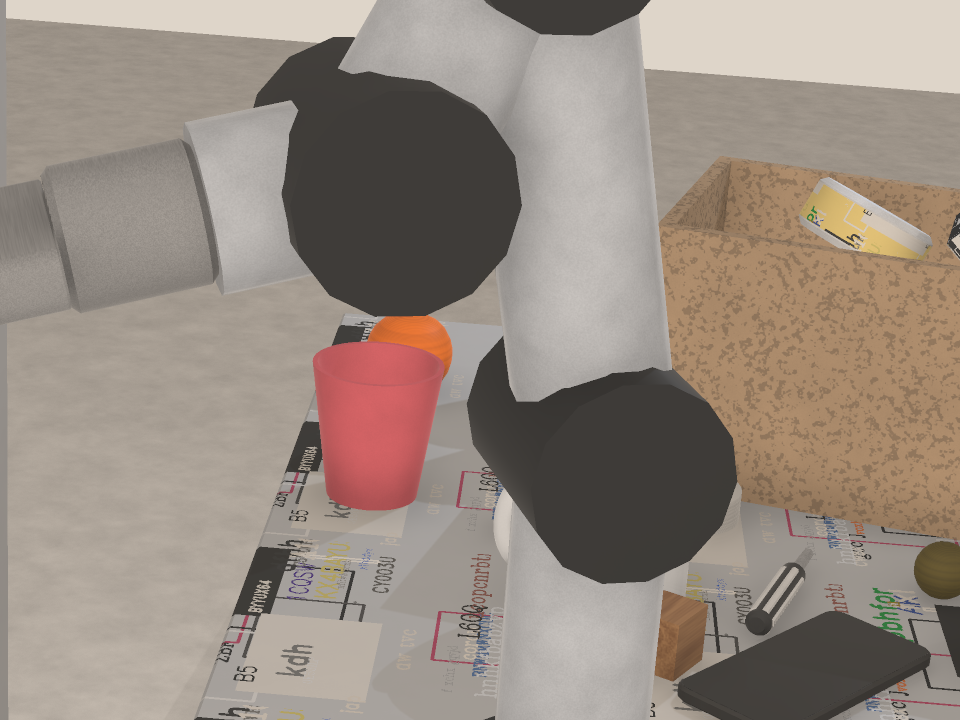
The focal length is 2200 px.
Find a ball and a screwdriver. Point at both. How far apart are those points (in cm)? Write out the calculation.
Ball: pixel (939, 570), depth: about 124.8 cm
Screwdriver: pixel (777, 595), depth: about 121.9 cm
Gap in the image plane: about 9.7 cm
Depth gap = 124.8 - 121.9 = 2.9 cm
Straight-line distance = sqrt(gap in the image plane^2 + depth gap^2) = sqrt(9.7^2 + 2.9^2) = 10.1 cm
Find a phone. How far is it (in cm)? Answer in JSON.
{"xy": [805, 672], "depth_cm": 114.9}
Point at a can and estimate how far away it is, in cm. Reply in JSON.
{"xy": [860, 223], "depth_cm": 139.8}
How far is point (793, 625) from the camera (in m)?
1.220
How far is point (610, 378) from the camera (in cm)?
88.3
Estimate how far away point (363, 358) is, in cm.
136.3
